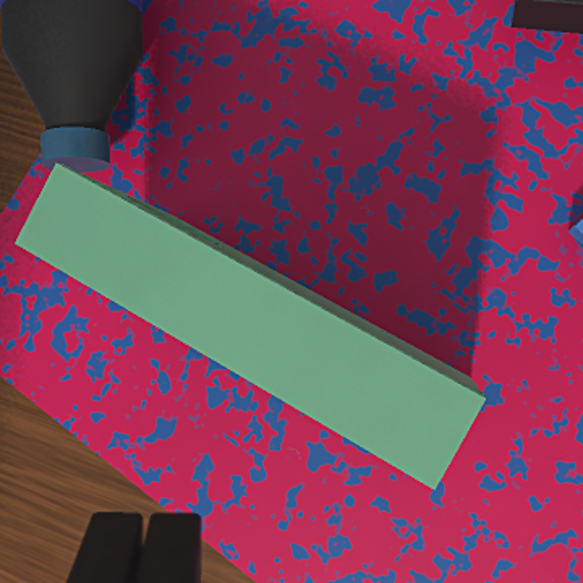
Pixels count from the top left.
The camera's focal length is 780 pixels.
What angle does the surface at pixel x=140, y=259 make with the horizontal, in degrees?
0
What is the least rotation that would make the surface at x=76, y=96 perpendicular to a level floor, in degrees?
50
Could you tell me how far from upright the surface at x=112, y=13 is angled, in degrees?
32
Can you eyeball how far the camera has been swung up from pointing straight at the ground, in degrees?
11
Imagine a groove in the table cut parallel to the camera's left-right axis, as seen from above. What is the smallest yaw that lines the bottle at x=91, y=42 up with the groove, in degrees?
88
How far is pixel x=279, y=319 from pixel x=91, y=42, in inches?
6.4
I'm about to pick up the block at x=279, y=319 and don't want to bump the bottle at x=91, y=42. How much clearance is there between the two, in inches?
1.1
